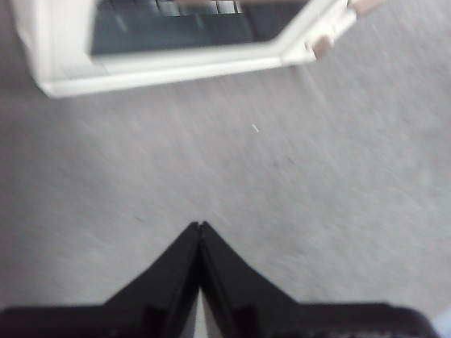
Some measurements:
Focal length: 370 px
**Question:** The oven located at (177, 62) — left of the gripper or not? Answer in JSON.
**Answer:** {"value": true}

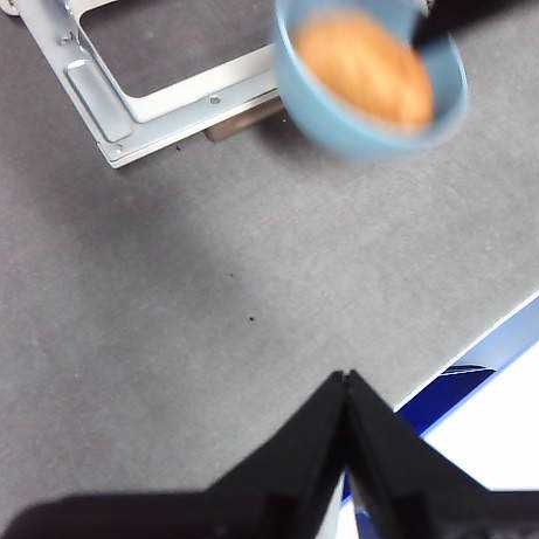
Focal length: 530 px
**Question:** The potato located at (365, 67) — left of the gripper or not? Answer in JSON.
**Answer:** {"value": false}

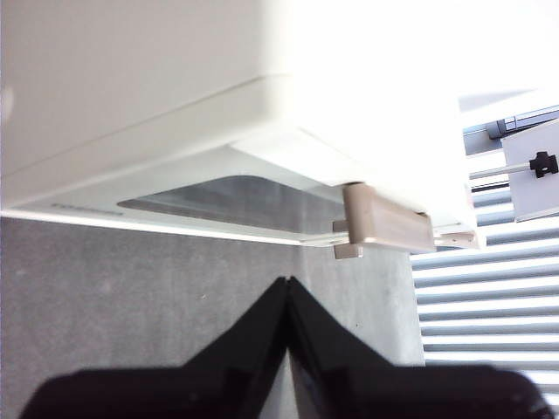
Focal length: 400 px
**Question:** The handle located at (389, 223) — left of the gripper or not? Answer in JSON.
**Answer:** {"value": false}

